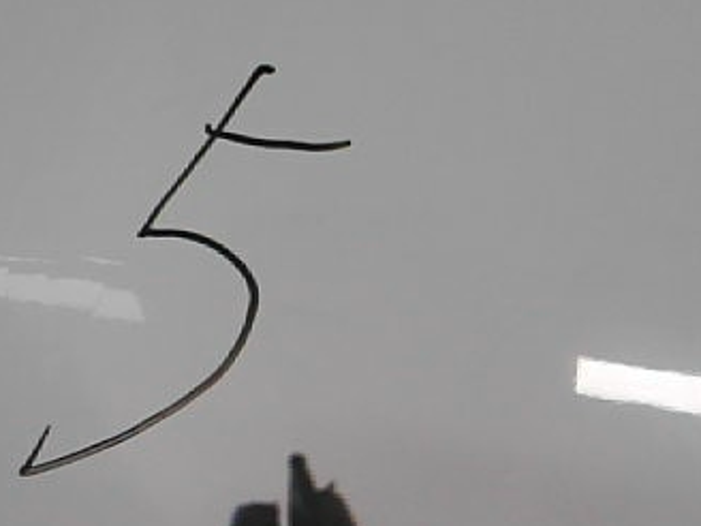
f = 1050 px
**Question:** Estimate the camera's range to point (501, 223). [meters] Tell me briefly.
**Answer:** From the lens, point (501, 223) is about 0.392 m away.

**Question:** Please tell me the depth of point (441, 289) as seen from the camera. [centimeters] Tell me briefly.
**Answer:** Looking through the camera, point (441, 289) is about 38.8 cm away.

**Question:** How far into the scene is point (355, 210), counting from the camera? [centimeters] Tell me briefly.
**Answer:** The range from the camera to point (355, 210) is 40.5 cm.

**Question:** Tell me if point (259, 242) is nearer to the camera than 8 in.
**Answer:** no

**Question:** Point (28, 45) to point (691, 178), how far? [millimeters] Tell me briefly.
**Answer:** The direct distance between point (28, 45) and point (691, 178) works out to 277 mm.

